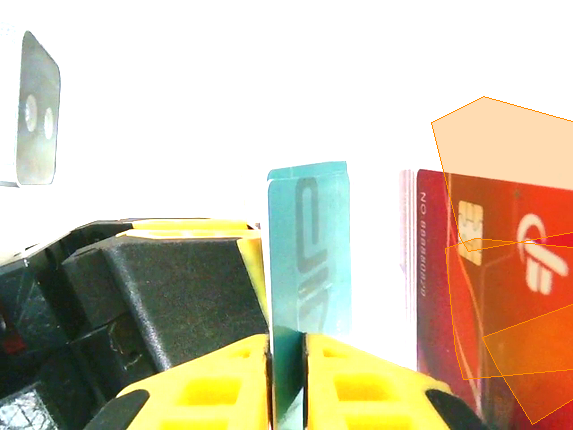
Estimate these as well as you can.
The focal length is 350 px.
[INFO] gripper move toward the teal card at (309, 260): Right 0.01 metres, up 0.02 metres and forward 0.01 metres.
